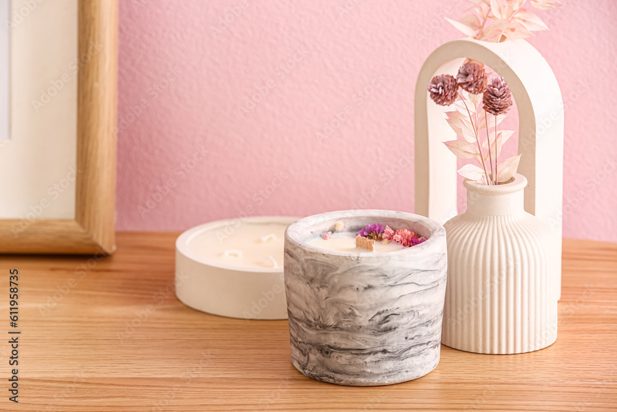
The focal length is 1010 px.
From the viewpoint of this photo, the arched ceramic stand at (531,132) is 68.2 centimeters away.
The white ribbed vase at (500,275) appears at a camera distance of 64.9 centimeters.
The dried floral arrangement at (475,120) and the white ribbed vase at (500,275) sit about 10.3 centimeters from each other.
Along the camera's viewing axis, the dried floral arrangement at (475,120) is 66.7 centimeters out.
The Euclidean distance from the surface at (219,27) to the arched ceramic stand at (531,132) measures 31.9 centimeters.
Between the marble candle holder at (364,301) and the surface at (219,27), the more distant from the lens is the surface at (219,27).
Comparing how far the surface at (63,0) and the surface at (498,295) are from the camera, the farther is the surface at (63,0).
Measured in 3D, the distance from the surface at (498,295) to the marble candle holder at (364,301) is 9.9 centimeters.
